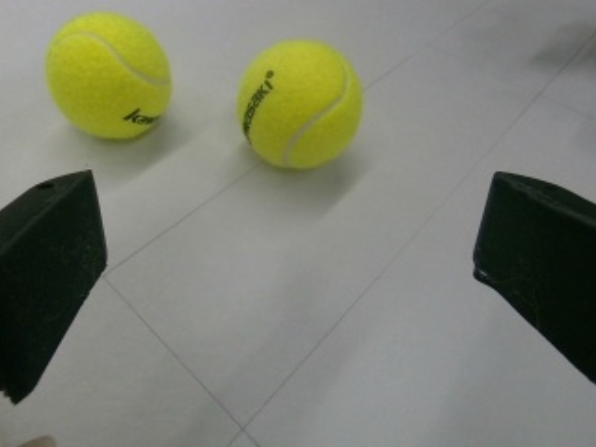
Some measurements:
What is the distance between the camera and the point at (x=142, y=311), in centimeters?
16.9 cm or so.

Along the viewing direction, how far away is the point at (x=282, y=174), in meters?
0.230 m.

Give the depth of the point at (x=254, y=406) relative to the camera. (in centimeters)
The camera is 15.2 cm from the point at (x=254, y=406).

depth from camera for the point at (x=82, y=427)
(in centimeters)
Maybe 13.9 cm.

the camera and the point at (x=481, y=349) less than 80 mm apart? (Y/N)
N

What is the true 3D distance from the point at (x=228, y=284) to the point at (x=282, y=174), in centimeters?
Straight line: 7.6 cm.

